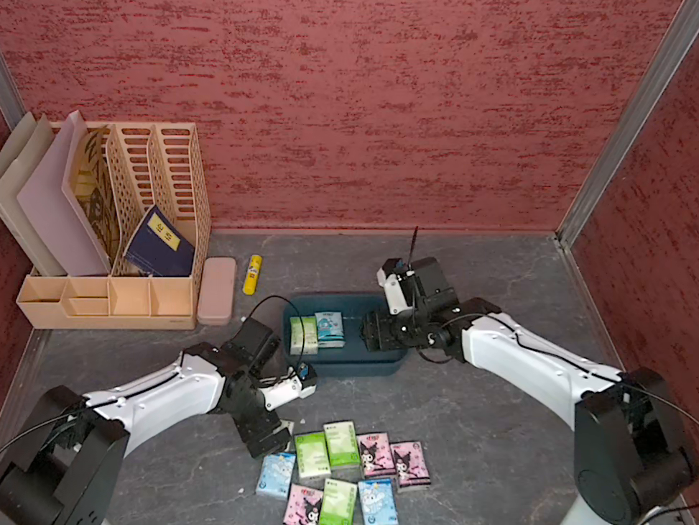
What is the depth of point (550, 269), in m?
1.198
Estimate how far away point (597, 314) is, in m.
1.154
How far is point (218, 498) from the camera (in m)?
0.853
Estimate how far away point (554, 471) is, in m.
0.891
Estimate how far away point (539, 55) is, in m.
0.933
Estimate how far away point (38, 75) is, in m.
0.973
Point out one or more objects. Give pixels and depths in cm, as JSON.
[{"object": "green tissue pack", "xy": [341, 438], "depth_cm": 88.6}, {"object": "green tissue pack bottom", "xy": [338, 503], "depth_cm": 82.2}, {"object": "pink folder", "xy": [67, 238], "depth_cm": 98.8}, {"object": "pink Kuromi pack", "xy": [409, 459], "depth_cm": 86.8}, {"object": "pink Kuromi pack bottom", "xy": [303, 505], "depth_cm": 81.8}, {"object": "beige folder", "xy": [22, 153], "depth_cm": 93.1}]
